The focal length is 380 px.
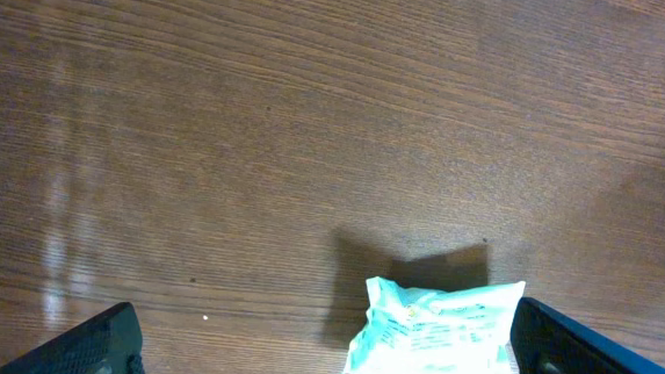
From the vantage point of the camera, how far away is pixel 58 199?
0.768ft

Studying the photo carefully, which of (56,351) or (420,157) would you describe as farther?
(420,157)

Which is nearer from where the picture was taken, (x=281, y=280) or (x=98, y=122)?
(x=98, y=122)

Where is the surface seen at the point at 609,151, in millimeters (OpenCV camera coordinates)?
(215, -27, 291)

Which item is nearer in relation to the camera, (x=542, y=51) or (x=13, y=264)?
(x=13, y=264)

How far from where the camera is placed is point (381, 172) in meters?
0.265

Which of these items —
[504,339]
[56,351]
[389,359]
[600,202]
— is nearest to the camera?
[56,351]

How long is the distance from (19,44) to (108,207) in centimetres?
10.7

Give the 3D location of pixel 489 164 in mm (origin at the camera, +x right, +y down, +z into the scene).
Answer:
(115, -17, 277)

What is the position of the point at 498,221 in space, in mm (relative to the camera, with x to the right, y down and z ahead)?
(126, 26, 286)

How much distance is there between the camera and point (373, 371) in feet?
0.858

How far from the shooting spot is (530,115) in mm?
276

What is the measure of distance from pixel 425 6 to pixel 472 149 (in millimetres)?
103

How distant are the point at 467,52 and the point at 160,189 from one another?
0.741ft

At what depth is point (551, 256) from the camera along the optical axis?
0.299 m

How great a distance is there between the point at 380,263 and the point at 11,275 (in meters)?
0.244

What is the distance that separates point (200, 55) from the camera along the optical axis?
0.766 feet

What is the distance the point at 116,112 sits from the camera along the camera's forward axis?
0.758 ft

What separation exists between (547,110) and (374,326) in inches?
7.87

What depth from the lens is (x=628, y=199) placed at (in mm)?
302

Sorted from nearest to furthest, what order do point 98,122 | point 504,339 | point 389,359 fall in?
point 98,122 → point 389,359 → point 504,339

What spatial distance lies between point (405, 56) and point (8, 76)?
0.244 meters

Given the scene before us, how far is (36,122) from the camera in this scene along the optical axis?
0.225m
